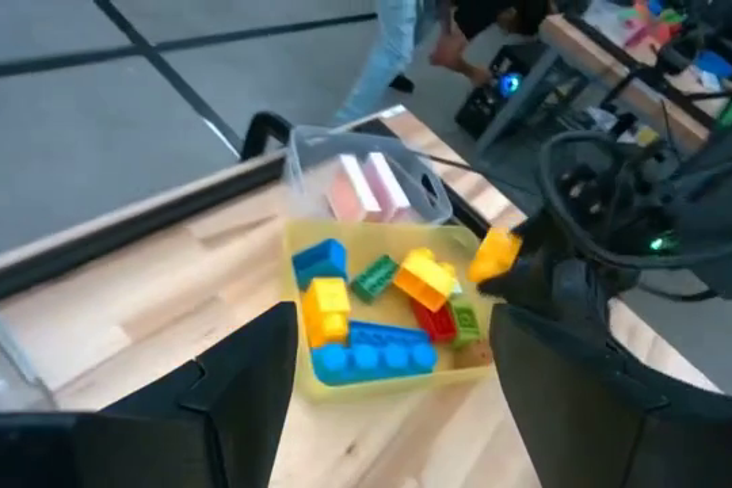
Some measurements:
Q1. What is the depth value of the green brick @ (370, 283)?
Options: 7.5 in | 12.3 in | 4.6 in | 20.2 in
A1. 20.2 in

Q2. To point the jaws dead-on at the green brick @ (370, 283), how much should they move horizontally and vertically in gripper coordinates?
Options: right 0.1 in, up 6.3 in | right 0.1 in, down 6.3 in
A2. right 0.1 in, down 6.3 in

